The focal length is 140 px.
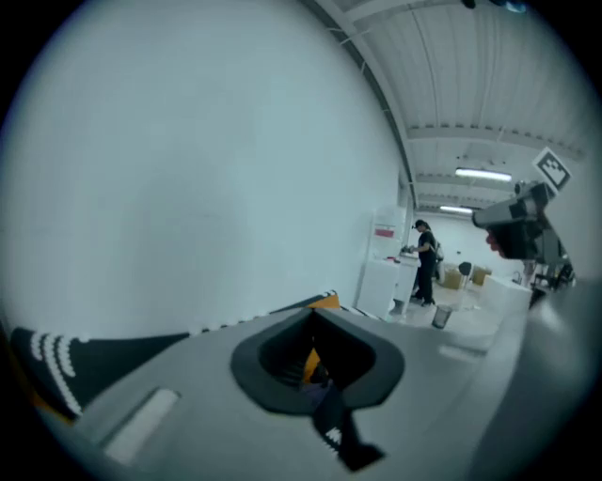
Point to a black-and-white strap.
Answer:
[334, 427]

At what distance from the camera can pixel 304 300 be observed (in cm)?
74.5

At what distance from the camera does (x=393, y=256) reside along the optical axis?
121.1 centimetres

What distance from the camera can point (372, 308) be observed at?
1.222 meters
